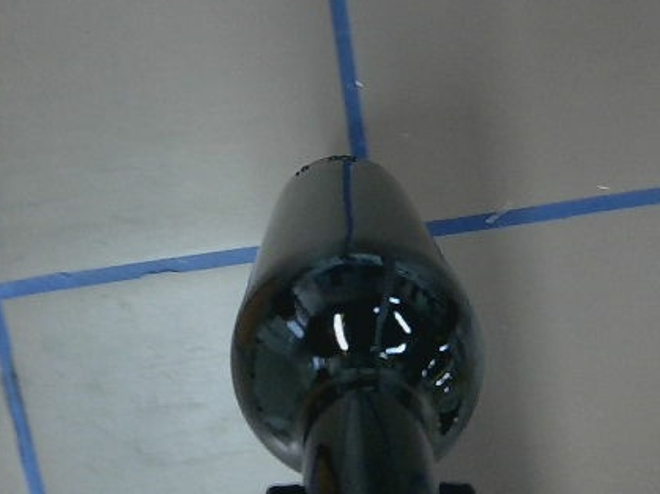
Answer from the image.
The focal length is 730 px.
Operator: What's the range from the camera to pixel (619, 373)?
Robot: Maybe 18.4in.
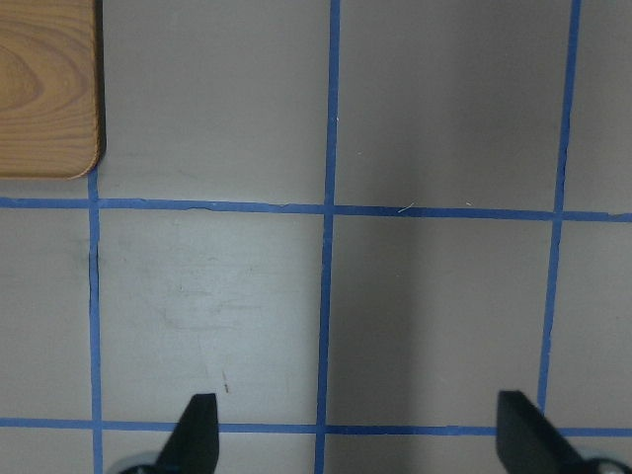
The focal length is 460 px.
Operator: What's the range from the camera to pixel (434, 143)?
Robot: Maybe 18.4in.
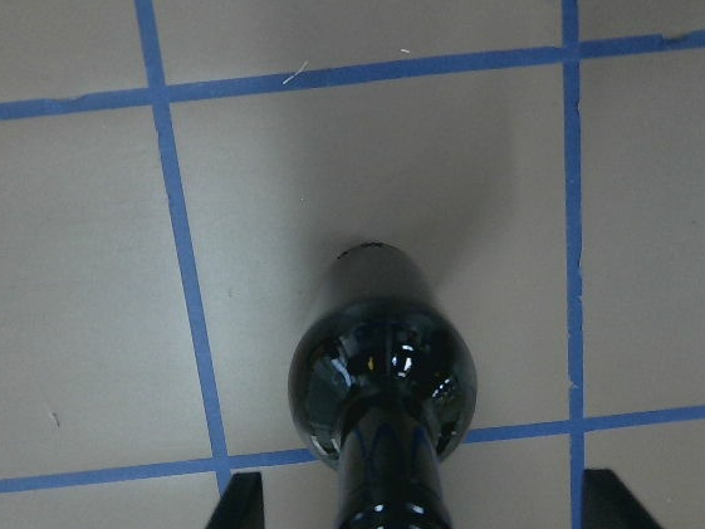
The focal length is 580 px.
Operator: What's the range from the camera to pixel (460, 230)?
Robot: Maybe 14.1in.
